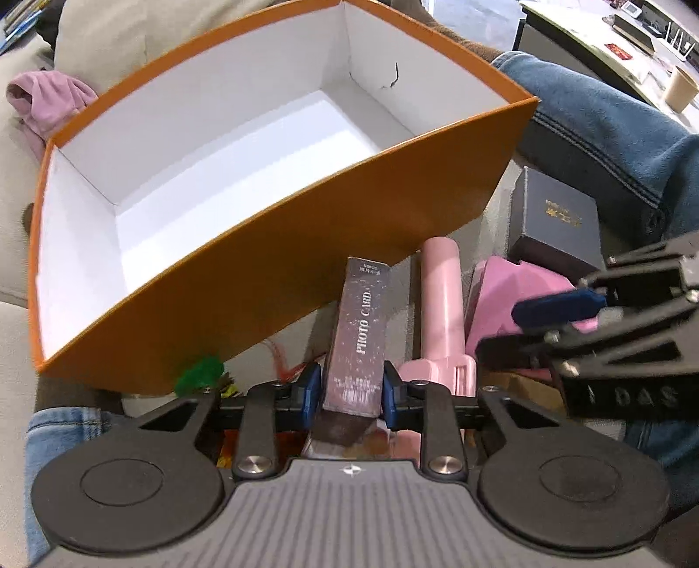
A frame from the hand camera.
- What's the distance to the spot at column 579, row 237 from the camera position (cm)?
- 19.3 cm
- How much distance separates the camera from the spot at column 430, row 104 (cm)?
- 21.1 cm
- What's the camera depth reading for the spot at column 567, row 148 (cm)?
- 21.9 cm
